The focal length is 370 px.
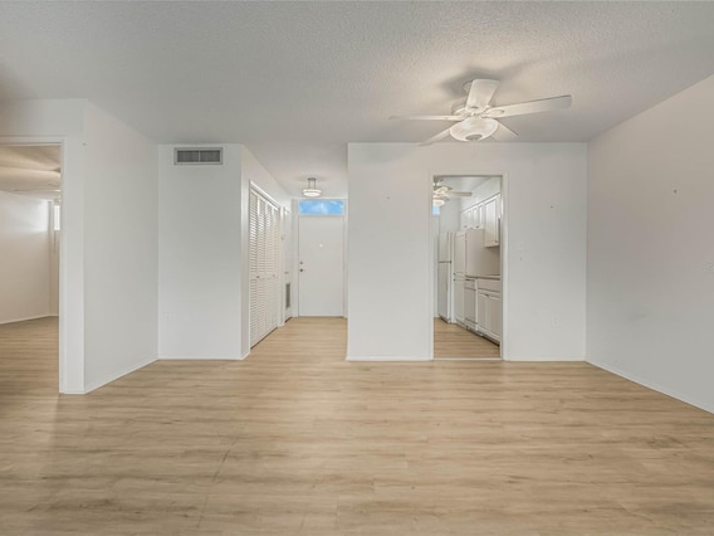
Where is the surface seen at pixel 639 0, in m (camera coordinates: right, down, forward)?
(1.49, -1.41, 2.00)

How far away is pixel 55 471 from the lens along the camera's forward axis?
1.87 metres

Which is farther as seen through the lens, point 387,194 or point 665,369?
point 387,194

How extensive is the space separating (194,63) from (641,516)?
3.49 metres

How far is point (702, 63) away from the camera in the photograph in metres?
2.61

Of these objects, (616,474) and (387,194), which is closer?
(616,474)

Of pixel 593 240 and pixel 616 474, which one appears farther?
pixel 593 240

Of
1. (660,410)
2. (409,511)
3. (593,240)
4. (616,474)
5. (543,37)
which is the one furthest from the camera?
(593,240)

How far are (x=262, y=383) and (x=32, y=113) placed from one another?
3032mm

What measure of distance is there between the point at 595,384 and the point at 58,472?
3988 millimetres

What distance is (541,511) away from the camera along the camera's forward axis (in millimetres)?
1604

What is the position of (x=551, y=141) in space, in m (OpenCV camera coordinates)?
(2.20, -1.43, 4.28)

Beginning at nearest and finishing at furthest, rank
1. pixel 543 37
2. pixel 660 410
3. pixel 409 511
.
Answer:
pixel 409 511
pixel 543 37
pixel 660 410

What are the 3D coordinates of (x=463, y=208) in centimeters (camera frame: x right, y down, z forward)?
(213, -120, 755)

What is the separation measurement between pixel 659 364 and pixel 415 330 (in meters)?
2.18

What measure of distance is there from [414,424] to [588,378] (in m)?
2.17

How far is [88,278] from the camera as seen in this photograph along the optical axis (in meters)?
3.11

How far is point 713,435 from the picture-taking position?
7.74 feet

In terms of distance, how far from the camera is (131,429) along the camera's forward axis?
2.37m

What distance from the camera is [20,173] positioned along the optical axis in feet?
18.2

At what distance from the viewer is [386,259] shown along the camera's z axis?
426 cm

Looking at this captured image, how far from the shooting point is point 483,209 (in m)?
6.18

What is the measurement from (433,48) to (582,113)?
1.93m
